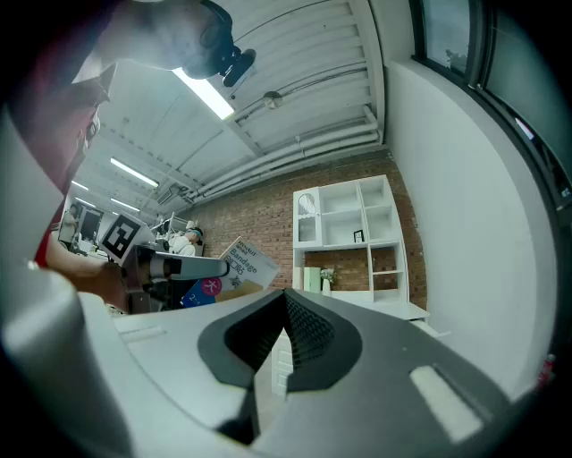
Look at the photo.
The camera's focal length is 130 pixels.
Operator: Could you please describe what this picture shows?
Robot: This is a wide-angle view past a gripper's jaws into an indoor room with a white shelving unit, a brick wall, a white ceiling with strip lights, and a person partly visible on the left.
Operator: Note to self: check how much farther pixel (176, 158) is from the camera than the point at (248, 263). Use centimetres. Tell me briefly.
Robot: About 193 centimeters.
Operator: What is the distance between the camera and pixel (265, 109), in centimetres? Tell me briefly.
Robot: Its depth is about 144 centimeters.
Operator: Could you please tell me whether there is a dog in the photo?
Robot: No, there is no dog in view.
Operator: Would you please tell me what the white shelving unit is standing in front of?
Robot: The white shelving unit is in front of a brick wall.
